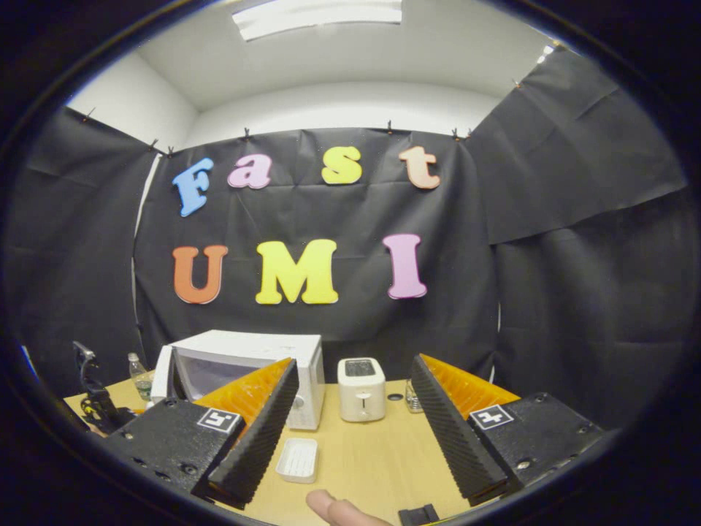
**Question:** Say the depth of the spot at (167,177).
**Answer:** 39.5 in

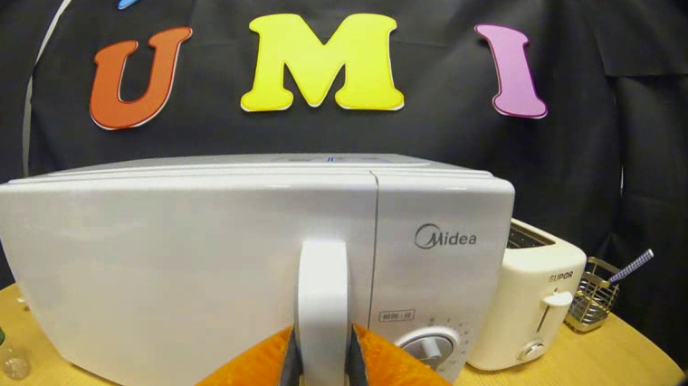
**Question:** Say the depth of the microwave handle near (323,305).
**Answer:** 4.0 in

